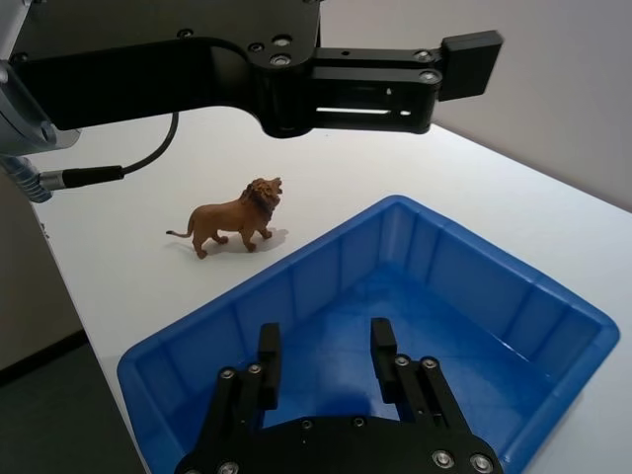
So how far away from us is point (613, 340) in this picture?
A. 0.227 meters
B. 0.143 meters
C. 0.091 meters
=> A
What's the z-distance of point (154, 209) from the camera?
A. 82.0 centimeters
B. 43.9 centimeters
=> B
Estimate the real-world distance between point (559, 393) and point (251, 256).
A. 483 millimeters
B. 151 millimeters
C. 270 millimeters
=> C
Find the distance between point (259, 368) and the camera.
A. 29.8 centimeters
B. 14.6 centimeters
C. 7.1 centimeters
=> B
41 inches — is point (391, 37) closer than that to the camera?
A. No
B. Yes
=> B
